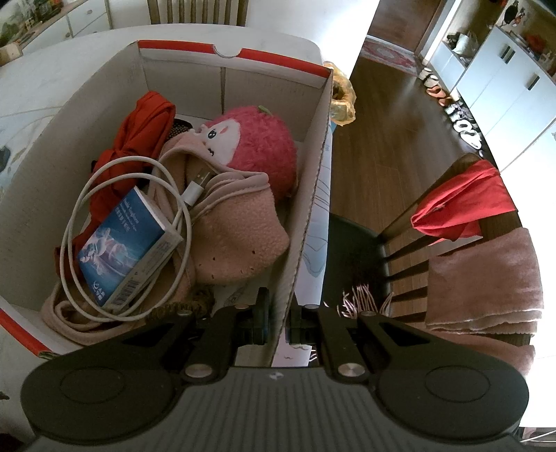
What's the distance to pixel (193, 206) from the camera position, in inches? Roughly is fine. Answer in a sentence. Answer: Pixel (193, 206) lies at roughly 7 inches from the camera.
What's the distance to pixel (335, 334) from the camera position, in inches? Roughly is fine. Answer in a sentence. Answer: Pixel (335, 334) lies at roughly 3 inches from the camera.
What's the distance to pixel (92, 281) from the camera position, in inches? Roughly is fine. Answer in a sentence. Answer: Pixel (92, 281) lies at roughly 6 inches from the camera.
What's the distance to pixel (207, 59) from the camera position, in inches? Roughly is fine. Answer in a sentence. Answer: Pixel (207, 59) lies at roughly 8 inches from the camera.
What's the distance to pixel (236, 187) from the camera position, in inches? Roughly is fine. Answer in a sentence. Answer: Pixel (236, 187) lies at roughly 7 inches from the camera.
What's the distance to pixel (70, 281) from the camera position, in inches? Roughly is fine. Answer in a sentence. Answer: Pixel (70, 281) lies at roughly 6 inches from the camera.
